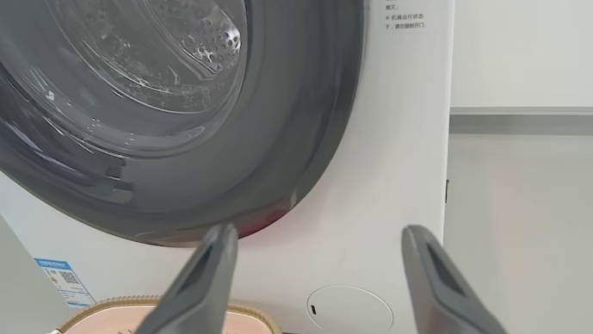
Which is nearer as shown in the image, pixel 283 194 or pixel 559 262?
pixel 283 194

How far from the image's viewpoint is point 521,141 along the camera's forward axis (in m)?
0.905

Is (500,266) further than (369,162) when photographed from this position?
Yes

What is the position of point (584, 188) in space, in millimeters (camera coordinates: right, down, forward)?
(523, 38, 751)

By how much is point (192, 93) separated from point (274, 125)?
0.401 ft

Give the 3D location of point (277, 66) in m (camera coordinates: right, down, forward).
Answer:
(-0.013, -0.072, 0.311)

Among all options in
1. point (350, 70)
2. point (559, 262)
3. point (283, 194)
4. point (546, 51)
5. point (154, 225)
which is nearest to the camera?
point (350, 70)

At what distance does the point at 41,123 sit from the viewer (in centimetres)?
43.2

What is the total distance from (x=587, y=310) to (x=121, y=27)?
651 mm

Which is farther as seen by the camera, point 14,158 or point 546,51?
point 546,51

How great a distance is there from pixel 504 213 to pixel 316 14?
23.44 inches

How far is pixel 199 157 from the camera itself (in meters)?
0.383

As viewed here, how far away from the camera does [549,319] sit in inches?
21.00

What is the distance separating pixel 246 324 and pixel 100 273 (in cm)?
24.2

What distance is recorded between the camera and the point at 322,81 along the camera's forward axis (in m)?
0.296

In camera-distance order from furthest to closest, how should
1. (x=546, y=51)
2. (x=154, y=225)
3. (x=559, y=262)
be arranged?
(x=546, y=51) → (x=559, y=262) → (x=154, y=225)

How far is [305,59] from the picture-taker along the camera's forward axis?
0.296 meters

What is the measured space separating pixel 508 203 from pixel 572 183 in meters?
0.140

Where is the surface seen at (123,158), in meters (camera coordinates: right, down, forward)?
(-0.172, -0.008, 0.425)

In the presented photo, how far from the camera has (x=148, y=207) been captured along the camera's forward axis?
40.8cm

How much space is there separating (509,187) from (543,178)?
68 mm

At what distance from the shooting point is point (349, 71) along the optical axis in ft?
0.941

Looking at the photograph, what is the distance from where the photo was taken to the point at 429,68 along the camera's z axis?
0.313 metres
